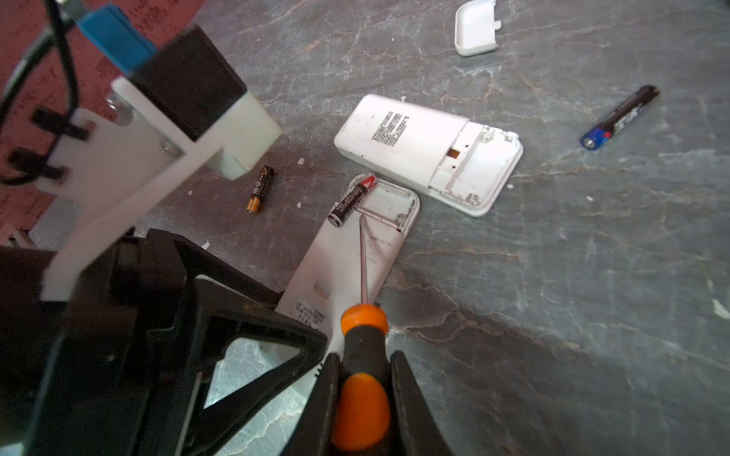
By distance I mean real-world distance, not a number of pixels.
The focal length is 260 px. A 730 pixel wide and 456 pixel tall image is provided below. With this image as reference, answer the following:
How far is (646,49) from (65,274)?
0.999ft

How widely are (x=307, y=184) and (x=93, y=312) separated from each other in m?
0.165

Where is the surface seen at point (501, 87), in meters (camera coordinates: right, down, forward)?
(0.103, -0.092, 0.188)

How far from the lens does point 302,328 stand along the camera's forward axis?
4.97 inches

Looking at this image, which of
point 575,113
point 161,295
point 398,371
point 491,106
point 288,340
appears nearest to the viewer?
point 398,371

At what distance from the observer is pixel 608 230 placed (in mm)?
131

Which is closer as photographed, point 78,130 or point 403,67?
point 78,130

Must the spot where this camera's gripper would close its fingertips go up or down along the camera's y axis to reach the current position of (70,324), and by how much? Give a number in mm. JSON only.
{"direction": "up", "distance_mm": 26}

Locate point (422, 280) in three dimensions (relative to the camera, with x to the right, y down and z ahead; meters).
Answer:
(0.038, 0.033, 0.156)

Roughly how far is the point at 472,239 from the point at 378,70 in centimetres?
17.9

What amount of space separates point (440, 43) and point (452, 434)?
0.267 meters

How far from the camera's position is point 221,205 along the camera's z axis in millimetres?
256

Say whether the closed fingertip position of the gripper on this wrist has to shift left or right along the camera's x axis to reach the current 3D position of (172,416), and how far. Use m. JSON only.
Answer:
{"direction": "left", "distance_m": 0.059}

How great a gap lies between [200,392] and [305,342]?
0.048 meters

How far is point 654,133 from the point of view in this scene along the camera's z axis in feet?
0.459

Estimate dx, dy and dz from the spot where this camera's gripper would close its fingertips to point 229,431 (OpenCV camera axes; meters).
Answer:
(-0.052, 0.029, 0.010)

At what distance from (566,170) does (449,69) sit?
120mm

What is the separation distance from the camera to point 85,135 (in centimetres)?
8.8

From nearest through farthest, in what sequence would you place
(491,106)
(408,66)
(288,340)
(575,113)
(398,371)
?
1. (398,371)
2. (288,340)
3. (575,113)
4. (491,106)
5. (408,66)

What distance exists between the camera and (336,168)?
0.218 meters

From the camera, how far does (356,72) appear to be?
0.258 metres

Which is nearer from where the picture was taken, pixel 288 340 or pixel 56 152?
pixel 56 152

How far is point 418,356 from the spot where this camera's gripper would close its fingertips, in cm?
6.0

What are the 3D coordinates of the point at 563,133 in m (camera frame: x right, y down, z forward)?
(0.125, -0.051, 0.158)

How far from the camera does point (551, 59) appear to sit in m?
0.181

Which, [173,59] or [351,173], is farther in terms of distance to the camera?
[351,173]

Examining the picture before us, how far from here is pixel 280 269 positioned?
0.199 meters
